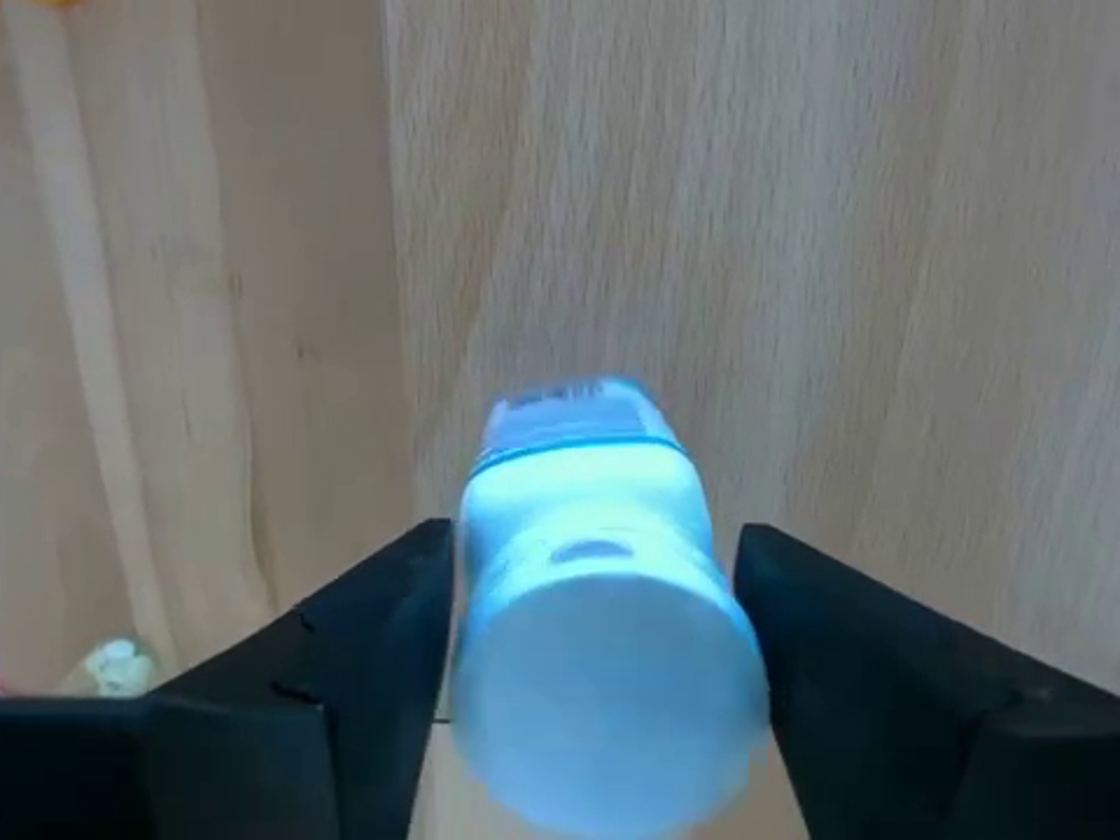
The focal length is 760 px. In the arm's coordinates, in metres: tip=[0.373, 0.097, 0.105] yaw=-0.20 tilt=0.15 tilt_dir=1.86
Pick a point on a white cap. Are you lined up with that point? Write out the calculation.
White cap: pixel (610, 687)
Spot straight below the gripper: (601, 559)
Error right in the picture: about 0.001 m
Error up in the picture: about -0.006 m
Picture right, in the arm's axes = (cos(yaw), sin(yaw)) = (cos(-0.20), sin(-0.20)) = (0.980, -0.199)
Picture up, in the arm's axes = (-sin(yaw), cos(yaw)) = (0.199, 0.980)
Move = error right * picture right + error up * picture up = 0.001 * (0.980, -0.199) + (-0.006) * (0.199, 0.980) = (0.000, -0.006) m
Goal = tip + move = (0.373, 0.097) + (0.000, -0.006) = (0.373, 0.091) m
Length of the move = sqrt(0.000^2 + (-0.006)^2) = 0.006 m
Lined up (within 0.02 m)? 0.006 < 0.02, so yes
